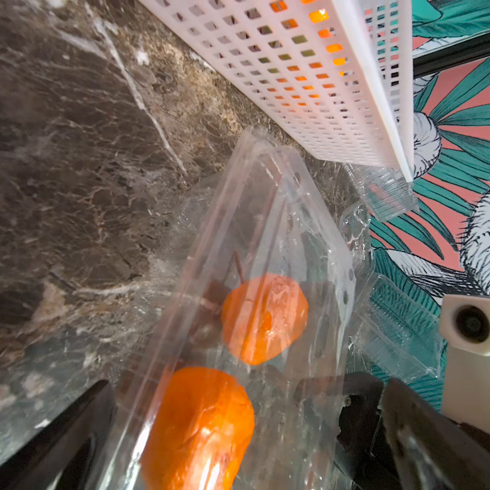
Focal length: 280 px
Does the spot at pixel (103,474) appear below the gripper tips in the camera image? yes
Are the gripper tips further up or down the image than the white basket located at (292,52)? down
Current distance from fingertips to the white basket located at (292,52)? 0.154 m
